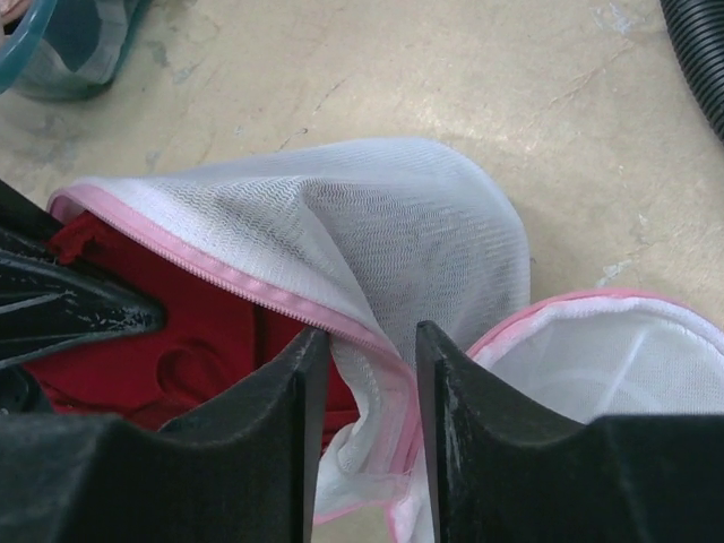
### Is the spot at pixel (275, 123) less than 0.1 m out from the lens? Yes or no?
No.

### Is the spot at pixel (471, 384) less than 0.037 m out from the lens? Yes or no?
No.

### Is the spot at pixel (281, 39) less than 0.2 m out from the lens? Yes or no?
No.

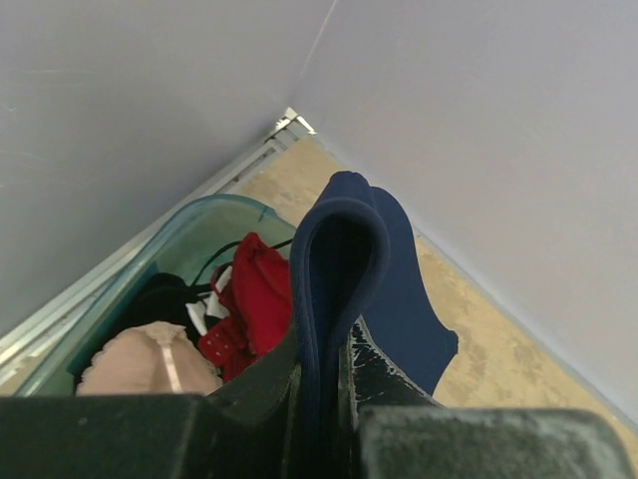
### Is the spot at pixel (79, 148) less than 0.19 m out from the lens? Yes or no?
No.

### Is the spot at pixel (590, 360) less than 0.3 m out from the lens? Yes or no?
No.

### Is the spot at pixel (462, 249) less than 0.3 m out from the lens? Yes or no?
No.

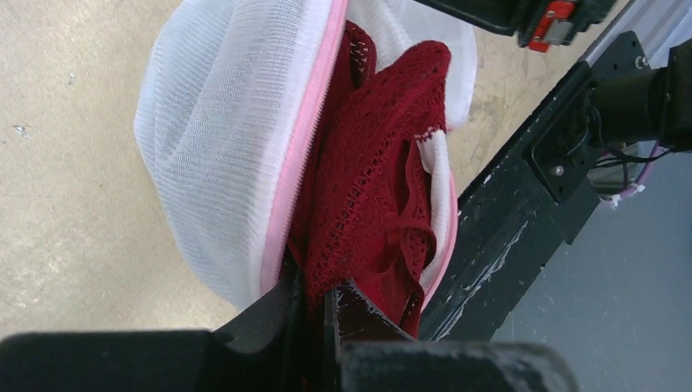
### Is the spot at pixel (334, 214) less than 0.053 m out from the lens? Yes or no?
No.

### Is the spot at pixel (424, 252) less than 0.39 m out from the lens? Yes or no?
Yes.

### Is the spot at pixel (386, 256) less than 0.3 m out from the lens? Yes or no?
Yes.

